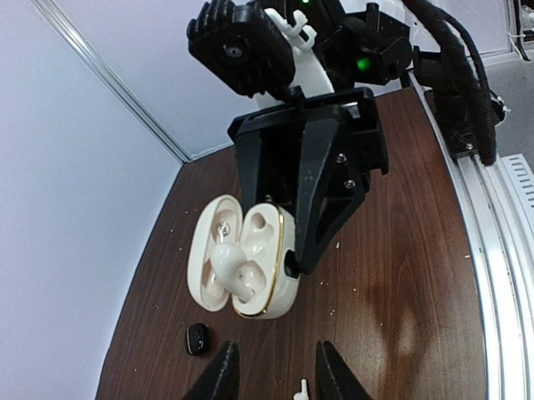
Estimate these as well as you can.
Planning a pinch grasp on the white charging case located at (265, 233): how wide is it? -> I'd estimate 4.2 cm.
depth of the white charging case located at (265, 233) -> It's about 12.8 cm away.
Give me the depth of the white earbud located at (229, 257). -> Maybe 11.1 cm.
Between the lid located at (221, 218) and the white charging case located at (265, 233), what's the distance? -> About 2.2 cm.
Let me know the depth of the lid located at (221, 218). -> It's roughly 12.9 cm from the lens.
